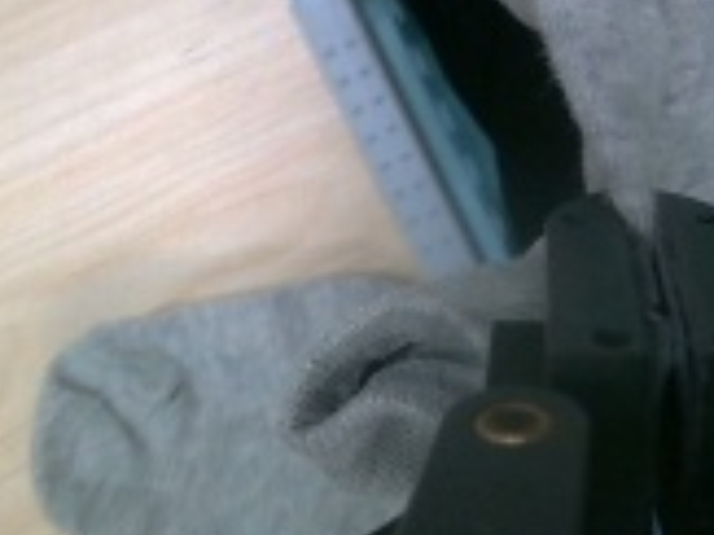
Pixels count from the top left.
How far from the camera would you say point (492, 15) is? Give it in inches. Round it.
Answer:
9 inches
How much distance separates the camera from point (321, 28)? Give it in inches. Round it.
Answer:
7 inches
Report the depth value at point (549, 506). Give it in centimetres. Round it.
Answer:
6 centimetres
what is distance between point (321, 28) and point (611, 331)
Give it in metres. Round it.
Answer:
0.12 metres
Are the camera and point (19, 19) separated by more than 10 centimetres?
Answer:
Yes
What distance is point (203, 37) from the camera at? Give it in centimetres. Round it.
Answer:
27 centimetres
